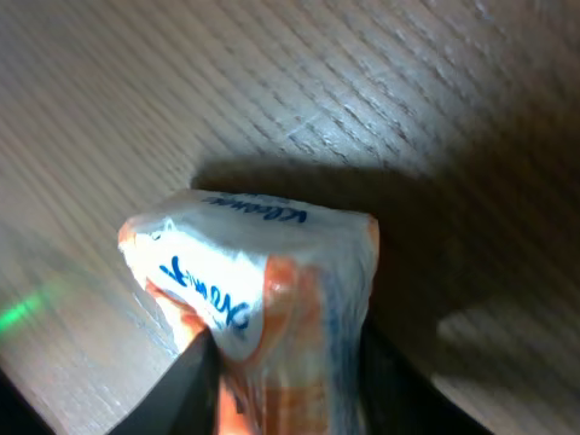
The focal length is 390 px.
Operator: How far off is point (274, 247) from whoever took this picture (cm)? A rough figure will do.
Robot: approx. 7 centimetres
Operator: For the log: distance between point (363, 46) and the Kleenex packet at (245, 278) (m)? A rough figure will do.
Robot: approx. 0.05 metres
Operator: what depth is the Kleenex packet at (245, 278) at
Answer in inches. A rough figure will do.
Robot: approx. 3 inches
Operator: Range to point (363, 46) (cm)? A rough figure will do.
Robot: approx. 7 centimetres
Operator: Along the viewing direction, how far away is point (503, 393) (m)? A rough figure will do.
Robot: approx. 0.08 metres
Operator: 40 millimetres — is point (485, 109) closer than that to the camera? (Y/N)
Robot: N
